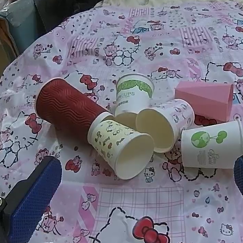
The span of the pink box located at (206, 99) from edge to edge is 0.078 m.
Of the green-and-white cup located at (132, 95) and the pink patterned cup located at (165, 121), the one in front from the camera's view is the pink patterned cup.
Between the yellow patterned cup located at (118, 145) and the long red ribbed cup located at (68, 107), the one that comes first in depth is the yellow patterned cup.
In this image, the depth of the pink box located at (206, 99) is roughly 0.331 m.
